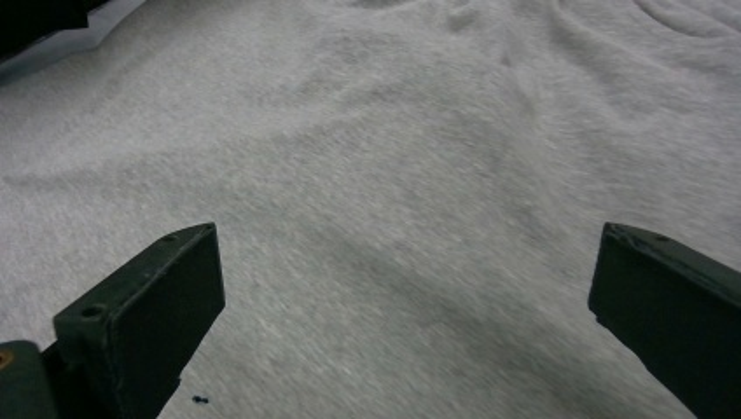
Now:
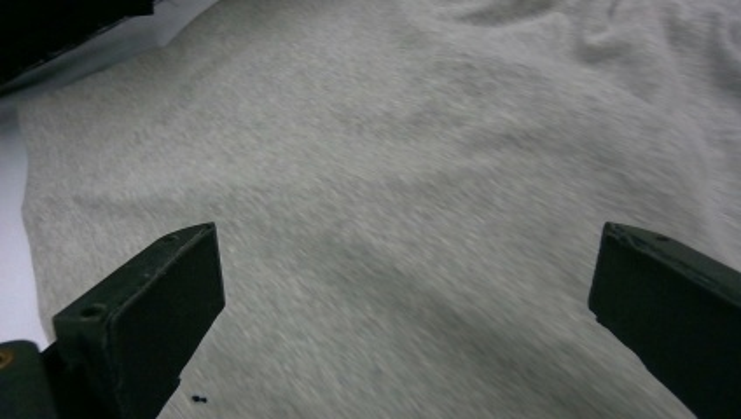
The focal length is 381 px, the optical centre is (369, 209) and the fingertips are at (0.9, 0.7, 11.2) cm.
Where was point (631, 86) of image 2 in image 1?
[479, 45]
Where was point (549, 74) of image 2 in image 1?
[408, 38]
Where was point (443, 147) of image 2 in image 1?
[324, 107]
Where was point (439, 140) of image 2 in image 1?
[322, 102]
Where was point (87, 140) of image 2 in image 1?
[21, 133]
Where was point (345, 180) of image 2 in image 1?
[238, 139]
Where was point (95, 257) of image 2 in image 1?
[22, 224]
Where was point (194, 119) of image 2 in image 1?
[119, 107]
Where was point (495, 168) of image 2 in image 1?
[362, 118]
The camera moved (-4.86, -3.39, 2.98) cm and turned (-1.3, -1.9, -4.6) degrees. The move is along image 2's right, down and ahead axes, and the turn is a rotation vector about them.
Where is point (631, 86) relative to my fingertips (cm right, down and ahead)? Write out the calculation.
In image 1: (479, 45)
Lens distortion: small
Without the rotation = (479, 45) rotated by (1.3, 1.9, 4.6) degrees = (507, 43)
Disparity in x = 507 - 631 = -124 px
Pixels from centre = 507 - 369 = 138 px
Depth = (focal length × move right - pixels from centre × move ahead) / disparity = (381 × (-4.86) - 138 × 2.98) / (-124) = (-1851.66 - 411.24) / (-124) = -2262.9 / (-124) = 18.2 cm
Right of the camera ≈ 12.7 cm
Down from the camera ≈ -5.9 cm
Offset = (right, down, depth) - fingertips = (12.7, -5.9, 18.2) - (0.9, 0.7, 11.2) = (11.8, -6.6, 7.0) cm
If I closed now, would that point be between the fingertips? no
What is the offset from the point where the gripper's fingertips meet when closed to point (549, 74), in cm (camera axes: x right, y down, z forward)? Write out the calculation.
In image 1: (408, 38)
Lens distortion: small
Without the rotation = (408, 38) rotated by (1.3, 1.9, 4.6) degrees = (435, 31)
Disparity in x = 435 - 549 = -114 px
Pixels from centre = 435 - 369 = 66 px
Depth = (focal length × move right - pixels from centre × move ahead) / disparity = (381 × (-4.86) - 66 × 2.98) / (-114) = (-1851.66 - 196.68) / (-114) = -2048.34 / (-114) = 18.0 cm
Right of the camera = (x - centre x) × depth / focal length = (549 - 369) × 18.0 / 381 = 8.5 cm
Down from the camera = (y - centre y) × depth / focal length = (74 - 209) × 18.0 / 381 = -6.4 cm
Offset = (right, down, depth) - fingertips = (8.5, -6.4, 18.0) - (0.9, 0.7, 11.2) = (7.6, -7.1, 6.8) cm
If I closed now, would that point be between the fingertips? no
